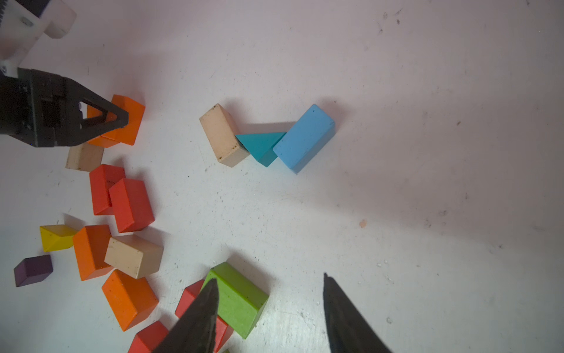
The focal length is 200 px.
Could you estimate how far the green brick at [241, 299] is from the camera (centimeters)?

around 18.5 cm

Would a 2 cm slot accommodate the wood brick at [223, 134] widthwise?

no

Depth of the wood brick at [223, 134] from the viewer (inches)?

around 8.5 in

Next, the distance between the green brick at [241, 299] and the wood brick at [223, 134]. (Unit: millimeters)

around 155 mm

